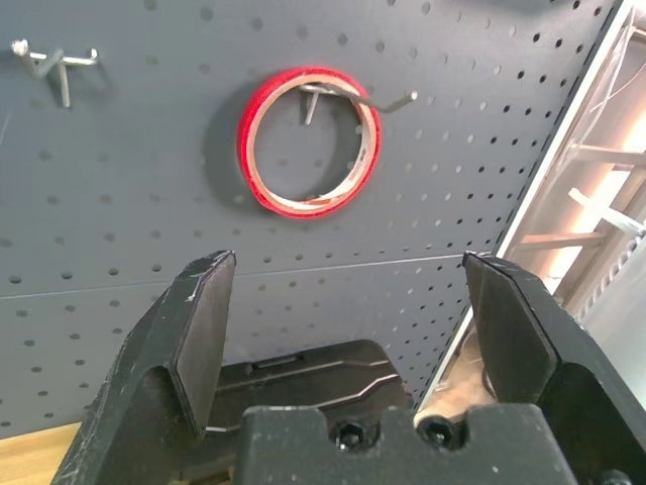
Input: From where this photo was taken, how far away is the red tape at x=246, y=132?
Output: around 22.4 centimeters
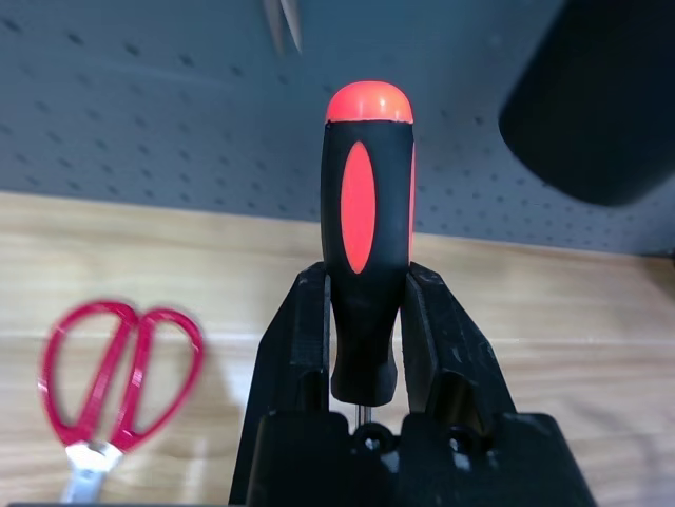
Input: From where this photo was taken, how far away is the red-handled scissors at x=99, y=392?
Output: around 24.6 centimeters
